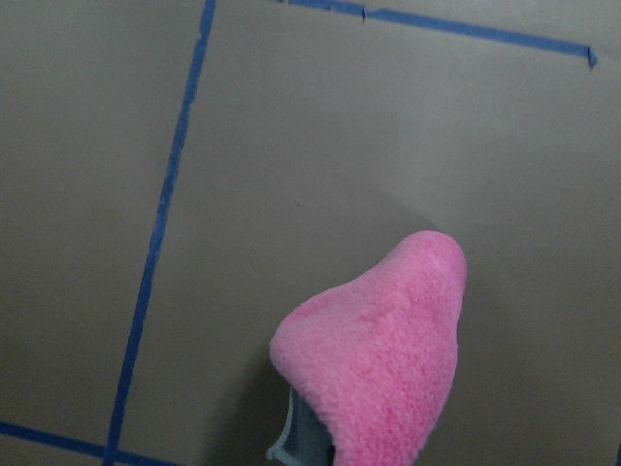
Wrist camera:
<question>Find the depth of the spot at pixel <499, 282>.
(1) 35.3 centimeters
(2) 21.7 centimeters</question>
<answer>(1) 35.3 centimeters</answer>
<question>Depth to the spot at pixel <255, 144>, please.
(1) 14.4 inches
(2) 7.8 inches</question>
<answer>(1) 14.4 inches</answer>
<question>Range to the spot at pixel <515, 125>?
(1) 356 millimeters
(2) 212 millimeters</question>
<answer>(1) 356 millimeters</answer>
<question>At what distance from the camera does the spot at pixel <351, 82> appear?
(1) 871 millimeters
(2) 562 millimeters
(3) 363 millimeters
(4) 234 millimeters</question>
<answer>(3) 363 millimeters</answer>
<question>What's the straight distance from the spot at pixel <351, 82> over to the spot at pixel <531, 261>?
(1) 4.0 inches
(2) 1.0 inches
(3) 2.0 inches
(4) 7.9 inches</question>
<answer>(4) 7.9 inches</answer>
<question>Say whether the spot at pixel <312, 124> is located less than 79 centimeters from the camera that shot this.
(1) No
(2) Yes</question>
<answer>(2) Yes</answer>
